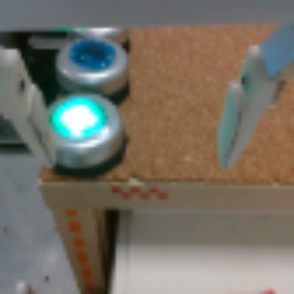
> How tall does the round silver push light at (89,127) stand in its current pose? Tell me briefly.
I'd say 1.7 in.
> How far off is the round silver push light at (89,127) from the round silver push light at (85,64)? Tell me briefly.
~3.0 in
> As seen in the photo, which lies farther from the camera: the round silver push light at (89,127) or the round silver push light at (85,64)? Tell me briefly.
The round silver push light at (85,64) is the more distant one.
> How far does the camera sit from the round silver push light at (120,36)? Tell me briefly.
It's roughly 15.6 in from the lens.
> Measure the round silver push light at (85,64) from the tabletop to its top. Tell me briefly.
It stands 1.8 in high.
